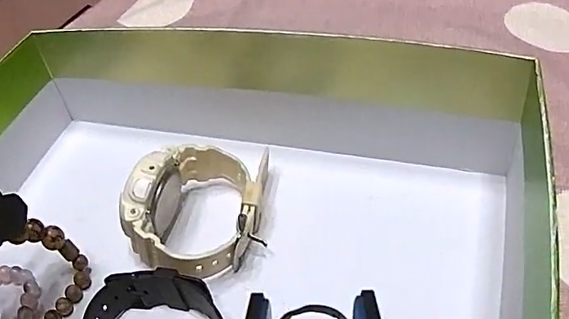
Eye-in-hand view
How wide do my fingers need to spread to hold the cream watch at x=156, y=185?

About 63mm.

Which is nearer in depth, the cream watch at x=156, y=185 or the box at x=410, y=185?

The cream watch.

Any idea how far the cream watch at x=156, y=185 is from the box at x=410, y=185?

About 121mm.

